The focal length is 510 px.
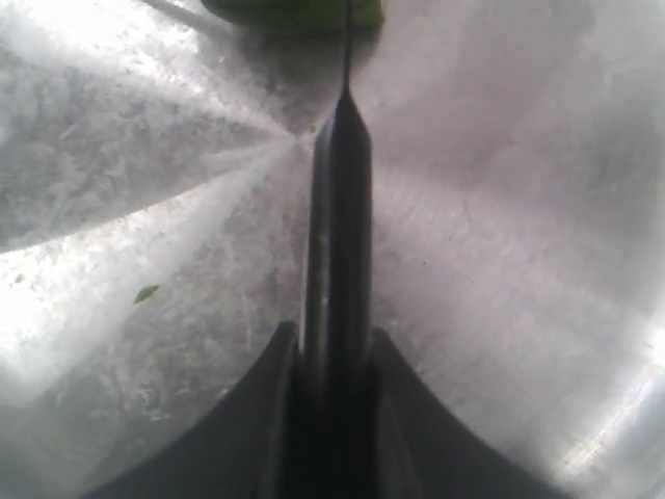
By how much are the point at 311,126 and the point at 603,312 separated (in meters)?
0.099

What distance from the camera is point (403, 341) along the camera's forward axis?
0.148 m

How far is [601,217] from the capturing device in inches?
5.82

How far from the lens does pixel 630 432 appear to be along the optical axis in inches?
5.87

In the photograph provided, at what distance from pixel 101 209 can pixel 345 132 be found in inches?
3.11

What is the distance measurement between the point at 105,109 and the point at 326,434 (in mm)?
110

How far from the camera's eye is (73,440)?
0.148m

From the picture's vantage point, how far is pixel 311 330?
10.4 cm

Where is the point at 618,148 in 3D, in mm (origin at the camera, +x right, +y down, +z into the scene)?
(82, -23, 148)

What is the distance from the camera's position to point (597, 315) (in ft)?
0.486

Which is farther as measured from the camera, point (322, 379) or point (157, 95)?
point (157, 95)

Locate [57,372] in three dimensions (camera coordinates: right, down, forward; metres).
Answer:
(-0.078, 0.041, 0.148)

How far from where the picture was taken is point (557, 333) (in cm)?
14.8

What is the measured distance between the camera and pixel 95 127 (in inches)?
5.84

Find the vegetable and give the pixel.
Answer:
(296,10)

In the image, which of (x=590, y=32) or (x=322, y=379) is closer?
(x=322, y=379)

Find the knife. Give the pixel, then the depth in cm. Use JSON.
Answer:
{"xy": [338, 218], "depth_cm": 10.8}

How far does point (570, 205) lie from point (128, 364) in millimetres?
135
